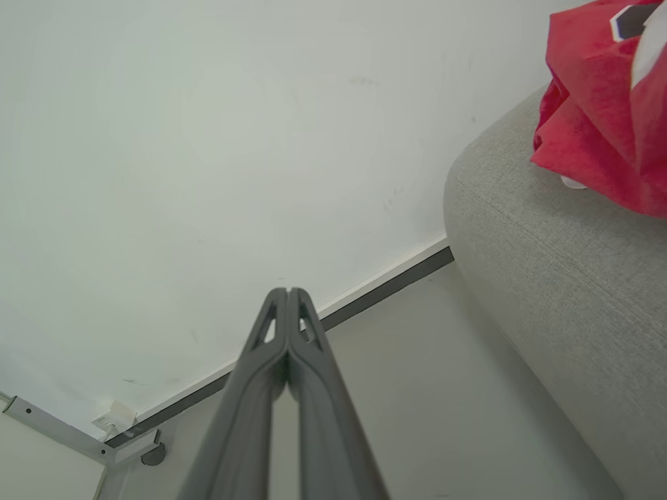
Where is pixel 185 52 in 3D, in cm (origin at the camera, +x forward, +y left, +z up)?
(52.8, 23.3, 31.1)

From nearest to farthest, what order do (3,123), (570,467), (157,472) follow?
1. (570,467)
2. (3,123)
3. (157,472)

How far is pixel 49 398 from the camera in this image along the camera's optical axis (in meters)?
0.850

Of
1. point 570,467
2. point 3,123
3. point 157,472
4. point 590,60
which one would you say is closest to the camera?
point 590,60

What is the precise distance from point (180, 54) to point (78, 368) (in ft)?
2.682

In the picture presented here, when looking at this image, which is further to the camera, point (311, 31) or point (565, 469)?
point (311, 31)

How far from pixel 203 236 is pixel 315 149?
0.284 meters

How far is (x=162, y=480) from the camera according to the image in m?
0.755

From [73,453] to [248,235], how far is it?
0.732 meters

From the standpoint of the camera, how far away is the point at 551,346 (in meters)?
0.281

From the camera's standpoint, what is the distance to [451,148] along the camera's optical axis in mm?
662

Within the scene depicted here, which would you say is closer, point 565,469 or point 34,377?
point 565,469

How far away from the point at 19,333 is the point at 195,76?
2.517 feet

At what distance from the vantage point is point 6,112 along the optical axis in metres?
0.521

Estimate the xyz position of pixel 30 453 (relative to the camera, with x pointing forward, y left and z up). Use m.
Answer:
(0.655, 0.702, -0.471)

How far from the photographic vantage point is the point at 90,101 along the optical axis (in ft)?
1.759

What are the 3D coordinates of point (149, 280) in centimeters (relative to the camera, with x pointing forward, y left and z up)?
(71.0, 41.1, -6.8)

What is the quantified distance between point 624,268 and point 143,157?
0.662m

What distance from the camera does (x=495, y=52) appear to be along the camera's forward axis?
0.592m

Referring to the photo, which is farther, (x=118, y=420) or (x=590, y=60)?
(x=118, y=420)

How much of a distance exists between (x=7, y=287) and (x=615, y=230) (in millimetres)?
1023

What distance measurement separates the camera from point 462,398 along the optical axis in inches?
21.71

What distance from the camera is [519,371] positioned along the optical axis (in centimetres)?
53.5
